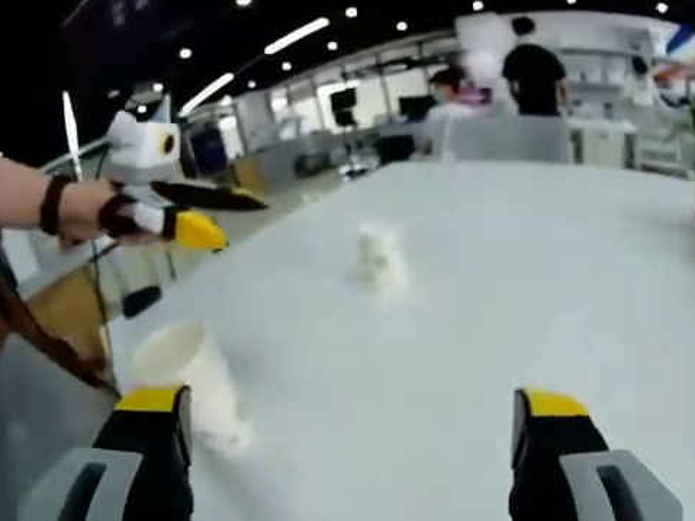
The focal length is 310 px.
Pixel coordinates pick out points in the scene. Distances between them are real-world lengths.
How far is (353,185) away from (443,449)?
901mm

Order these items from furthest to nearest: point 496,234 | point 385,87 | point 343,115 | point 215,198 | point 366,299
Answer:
point 385,87, point 343,115, point 496,234, point 366,299, point 215,198

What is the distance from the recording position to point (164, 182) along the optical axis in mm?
290

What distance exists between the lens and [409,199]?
0.73 m

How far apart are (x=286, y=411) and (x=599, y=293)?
37.3 cm

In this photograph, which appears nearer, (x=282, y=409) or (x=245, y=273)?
(x=282, y=409)

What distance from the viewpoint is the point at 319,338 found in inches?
13.40

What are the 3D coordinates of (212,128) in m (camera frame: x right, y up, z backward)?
(-2.635, 2.569, -5.210)

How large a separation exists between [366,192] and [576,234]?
602mm

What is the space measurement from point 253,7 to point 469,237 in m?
4.31

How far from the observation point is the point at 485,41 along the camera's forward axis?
11.670 ft

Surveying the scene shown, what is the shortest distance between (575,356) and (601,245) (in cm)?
25.7

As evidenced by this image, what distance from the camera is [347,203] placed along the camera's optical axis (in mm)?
810

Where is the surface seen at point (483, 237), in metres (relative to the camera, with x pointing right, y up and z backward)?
(0.227, 0.038, -0.477)

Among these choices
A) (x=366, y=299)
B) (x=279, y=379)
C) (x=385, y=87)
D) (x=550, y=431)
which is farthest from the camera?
(x=385, y=87)

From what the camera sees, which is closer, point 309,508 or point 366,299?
point 309,508

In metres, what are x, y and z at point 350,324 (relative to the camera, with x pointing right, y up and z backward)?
(0.003, -0.074, -0.353)

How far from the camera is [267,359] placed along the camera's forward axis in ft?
1.06

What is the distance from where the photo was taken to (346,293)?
0.41m

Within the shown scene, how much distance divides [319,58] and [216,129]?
2.41 m

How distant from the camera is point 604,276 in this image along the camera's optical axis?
0.988 feet

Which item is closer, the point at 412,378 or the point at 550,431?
the point at 550,431

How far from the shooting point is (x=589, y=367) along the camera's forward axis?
0.20 meters
